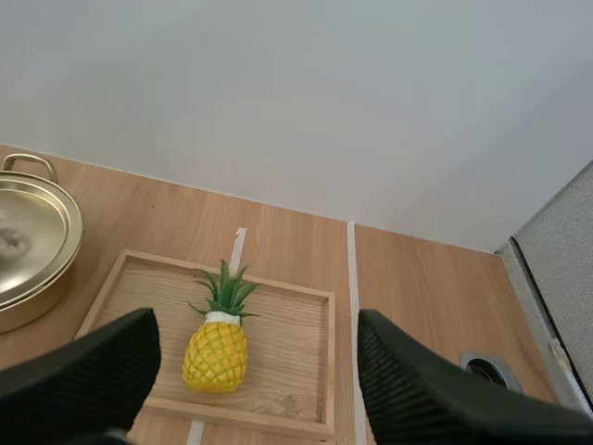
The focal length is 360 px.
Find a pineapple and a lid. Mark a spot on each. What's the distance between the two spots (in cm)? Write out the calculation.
Pineapple: pixel (215, 363), depth ≈ 31.9 cm
Lid: pixel (40, 215), depth ≈ 36.8 cm
Gap across the image ≈ 23.5 cm
Depth gap = 36.8 - 31.9 = 4.9 cm
Straight-line distance = √(gap across the image² + depth gap²) = √(23.5² + 4.9²) = 24.0 cm
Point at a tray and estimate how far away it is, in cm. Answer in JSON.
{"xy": [284, 396], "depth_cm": 36.9}
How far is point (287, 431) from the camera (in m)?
0.344
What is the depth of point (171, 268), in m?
0.427
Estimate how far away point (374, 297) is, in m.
0.488
